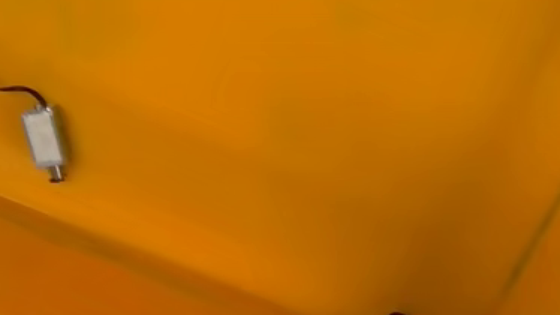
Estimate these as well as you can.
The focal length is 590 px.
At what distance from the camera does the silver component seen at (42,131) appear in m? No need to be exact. The camera is 0.21 metres from the silver component seen at (42,131).
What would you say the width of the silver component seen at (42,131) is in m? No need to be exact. 0.01 metres wide.
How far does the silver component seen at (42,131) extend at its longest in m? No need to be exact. It measures roughly 0.03 metres.
